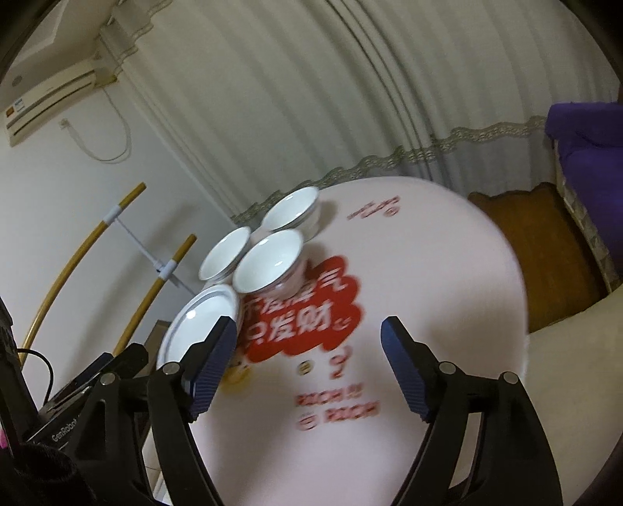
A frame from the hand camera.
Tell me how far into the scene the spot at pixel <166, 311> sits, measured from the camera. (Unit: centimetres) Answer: around 134.5 cm
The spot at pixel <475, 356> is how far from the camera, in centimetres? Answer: around 14.4 cm
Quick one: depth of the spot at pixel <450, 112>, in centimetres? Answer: around 75.0 cm
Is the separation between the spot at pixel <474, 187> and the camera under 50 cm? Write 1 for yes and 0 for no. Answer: 0
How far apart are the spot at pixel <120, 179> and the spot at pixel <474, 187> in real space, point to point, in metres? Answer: around 2.103 m
